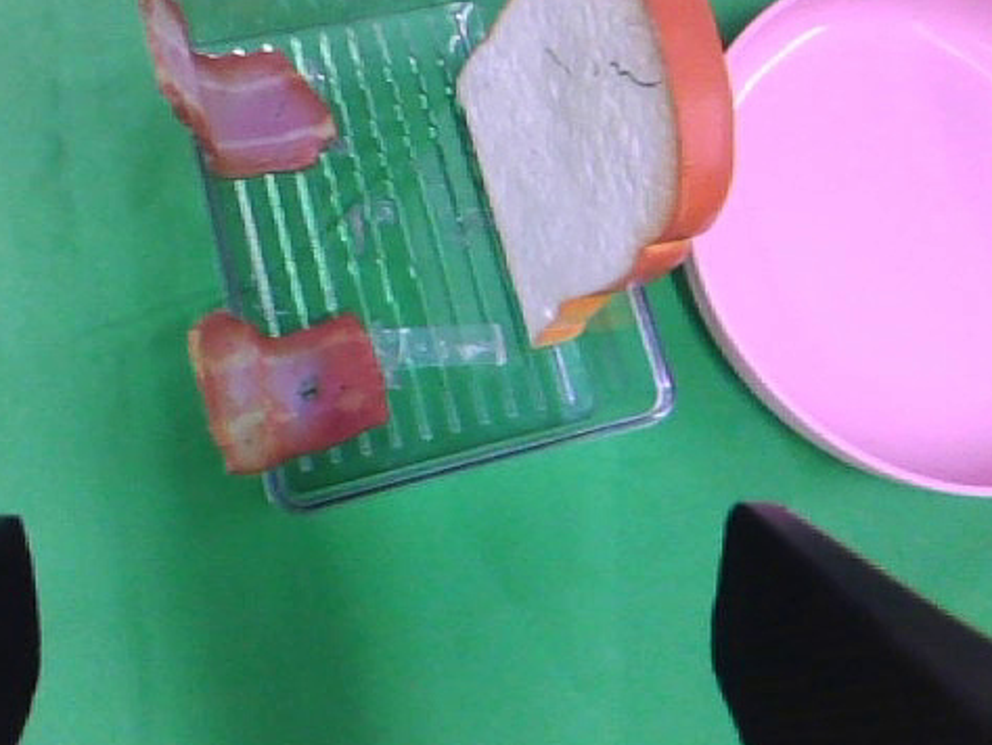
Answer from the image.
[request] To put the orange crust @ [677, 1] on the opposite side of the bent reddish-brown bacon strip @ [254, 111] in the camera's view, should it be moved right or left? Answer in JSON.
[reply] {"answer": "left"}
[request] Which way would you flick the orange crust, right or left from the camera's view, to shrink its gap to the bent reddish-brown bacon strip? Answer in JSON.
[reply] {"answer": "left"}
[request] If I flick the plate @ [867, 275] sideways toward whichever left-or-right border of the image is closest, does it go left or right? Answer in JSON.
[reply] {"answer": "right"}
